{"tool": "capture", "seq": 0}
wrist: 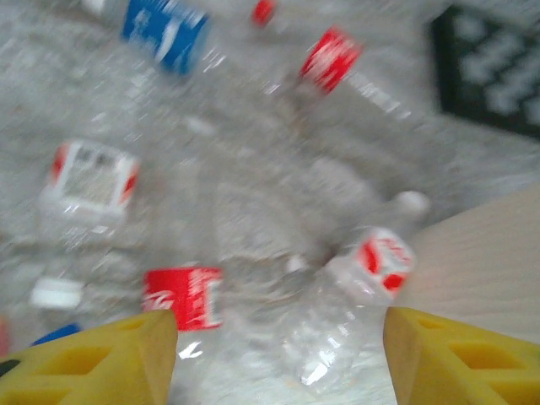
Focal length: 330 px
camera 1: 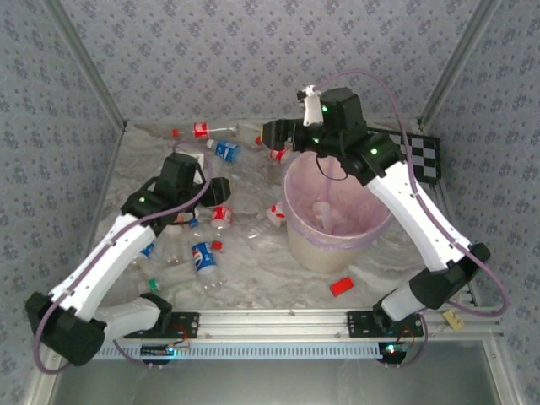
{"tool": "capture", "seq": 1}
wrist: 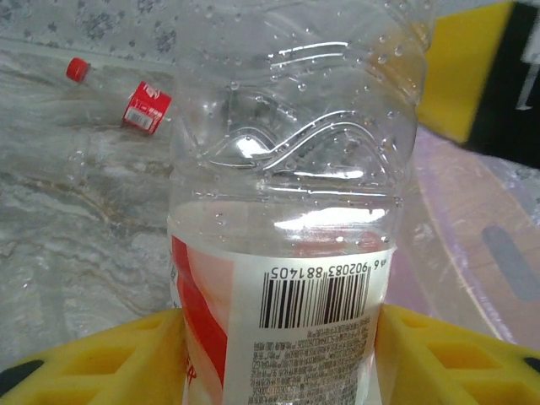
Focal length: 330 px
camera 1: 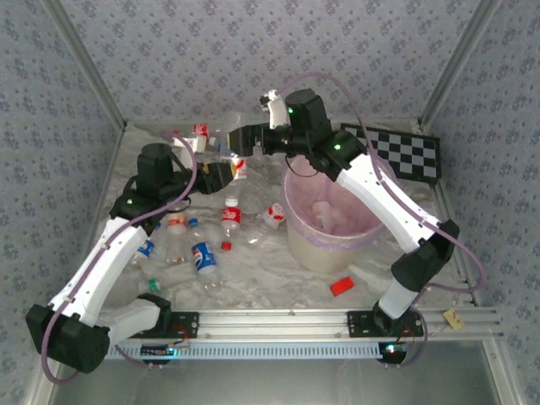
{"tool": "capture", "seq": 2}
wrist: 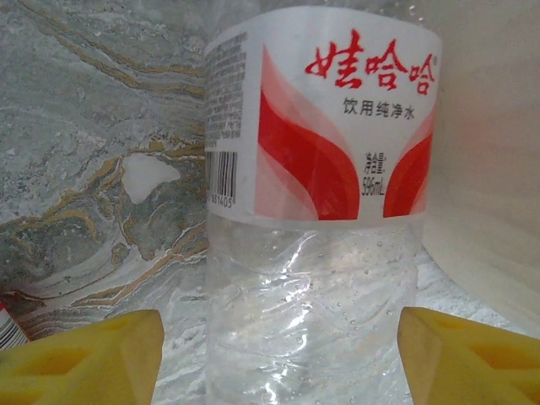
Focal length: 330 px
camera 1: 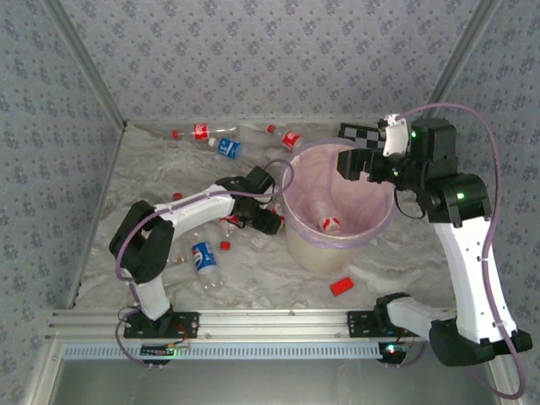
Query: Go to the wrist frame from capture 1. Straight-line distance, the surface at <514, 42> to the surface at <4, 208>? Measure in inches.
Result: 16.9 inches.
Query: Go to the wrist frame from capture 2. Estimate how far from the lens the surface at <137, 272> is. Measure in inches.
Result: 5.3 inches.
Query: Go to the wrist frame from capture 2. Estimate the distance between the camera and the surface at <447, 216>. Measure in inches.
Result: 6.2 inches.
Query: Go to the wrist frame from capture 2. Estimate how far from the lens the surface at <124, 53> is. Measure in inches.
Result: 4.8 inches.
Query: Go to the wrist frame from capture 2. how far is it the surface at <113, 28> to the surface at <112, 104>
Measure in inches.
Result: 1.0 inches.
